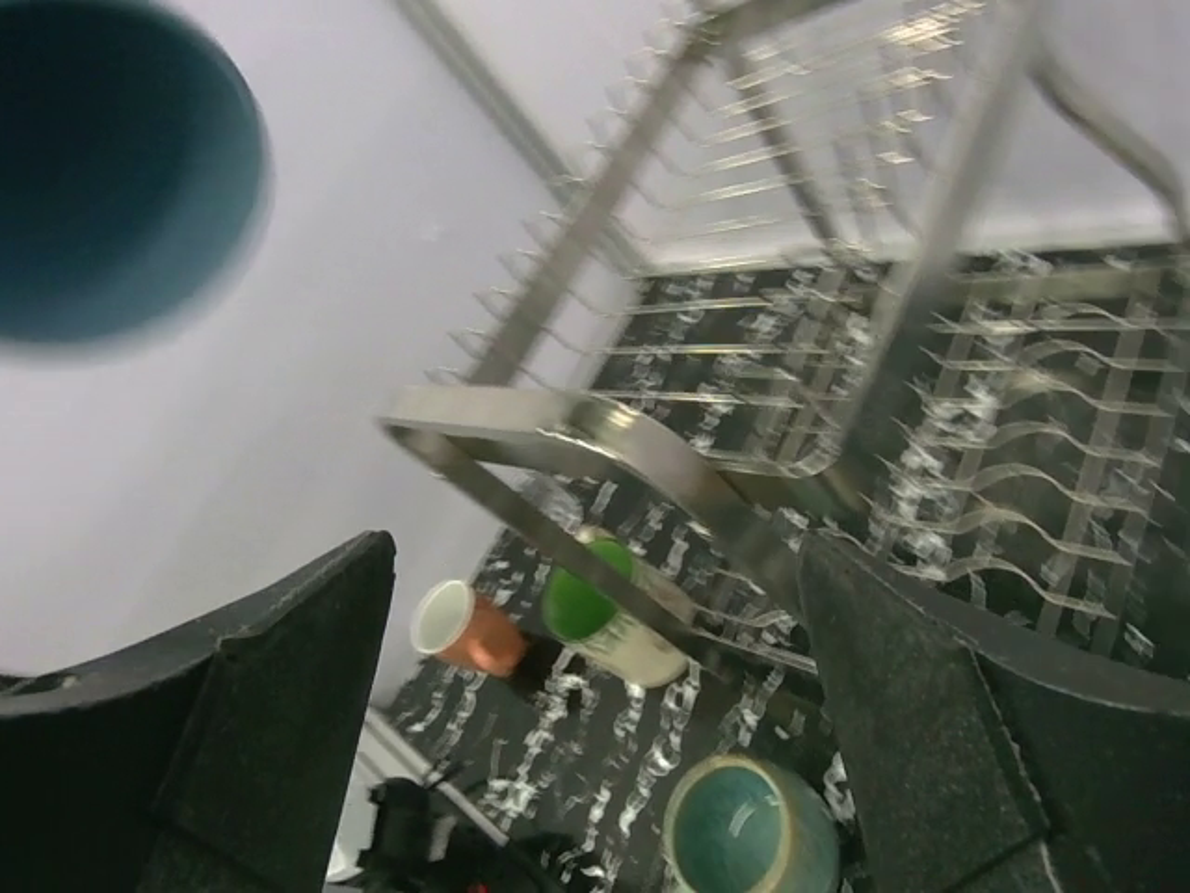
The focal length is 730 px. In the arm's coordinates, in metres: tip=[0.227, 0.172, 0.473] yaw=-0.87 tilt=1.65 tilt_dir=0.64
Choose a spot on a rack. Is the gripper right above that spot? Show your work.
Rack: at (614, 439)
Where the gripper would land: below the image
Gap right in the image: about -0.024 m
Gap up in the image: about 0.086 m
Image right, in the arm's axes = (cos(yaw), sin(yaw)) = (cos(-0.87), sin(-0.87)) = (0.645, -0.764)
Image up, in the arm's axes = (-sin(yaw), cos(yaw)) = (0.764, 0.645)
Move = gap right * image right + gap up * image up = -0.024 * (0.645, -0.764) + 0.086 * (0.764, 0.645) = (0.050, 0.074) m
New position = tip + move = (0.227, 0.172) + (0.050, 0.074) = (0.277, 0.246) m
Distance to move = sqrt(0.050^2 + 0.074^2) = 0.089 m
Lined up (within 0.02 m)? 0.089 >= 0.02, so no
